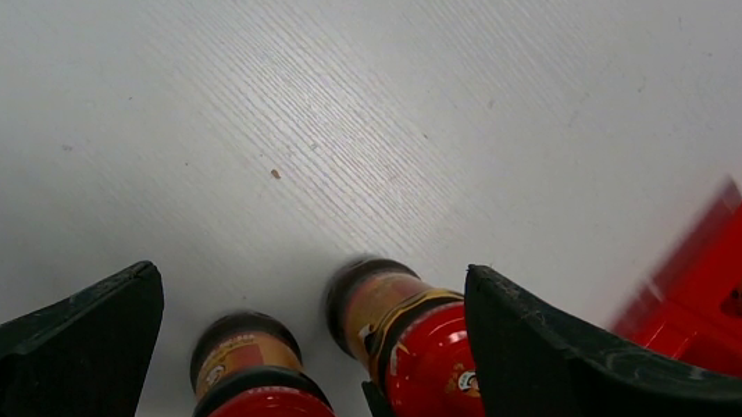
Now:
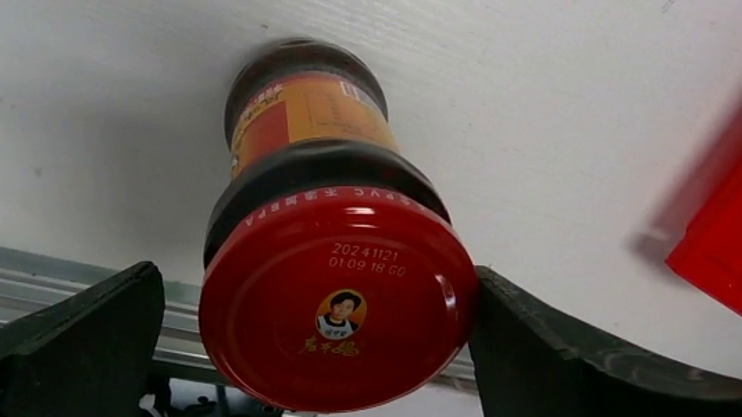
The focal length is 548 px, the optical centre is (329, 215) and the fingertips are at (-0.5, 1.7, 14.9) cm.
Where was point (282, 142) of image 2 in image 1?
[256, 363]
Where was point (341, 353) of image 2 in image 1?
out of view
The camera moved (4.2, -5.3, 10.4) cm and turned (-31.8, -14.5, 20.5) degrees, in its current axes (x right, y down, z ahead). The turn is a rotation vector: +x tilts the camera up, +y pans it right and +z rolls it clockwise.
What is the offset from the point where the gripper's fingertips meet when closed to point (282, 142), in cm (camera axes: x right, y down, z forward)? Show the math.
In image 1: (256, 363)
Lens distortion: small
Without the rotation = (256, 363) rotated by (31.8, 14.5, -20.5) degrees = (397, 46)
Shift in x = 397 - 282 = 115 px
Pixels from centre = 397 - 329 = 68 px
Depth = (focal length * move right - pixels from centre * move ahead) / shift = (548 * 4.2 - 68 * 10.4) / 115 = (2301.6 - 707.2) / 115 = 1594.4 / 115 = 13.9 cm
Right of the camera = (x - centre x) * depth / focal length = (282 - 329) * 13.9 / 548 = -1.2 cm
Down from the camera = (y - centre y) * depth / focal length = (142 - 215) * 13.9 / 548 = -1.9 cm
From the fingertips = (right, down, depth) - fingertips = (-1.2, -1.9, 13.9) - (-0.5, 1.7, 14.9) = (-0.7, -3.6, -1.0) cm
Is that point where the fingertips would close? no
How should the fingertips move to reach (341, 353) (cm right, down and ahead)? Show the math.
In image 1: out of view, so can't triangulate
Estimated depth ≈ 13.1 cm
Right of the camera = (x - centre x) * depth / focal length = (341 - 329) * 13.1 / 548 = 0.3 cm
Down from the camera = (y - centre y) * depth / focal length = (353 - 215) * 13.1 / 548 = 3.3 cm
From the fingertips = (right, down, depth) - fingertips = (0.3, 3.3, 13.1) - (-0.5, 1.7, 14.9) = (0.8, 1.6, -1.8) cm
Is that point where the fingertips would close? yes
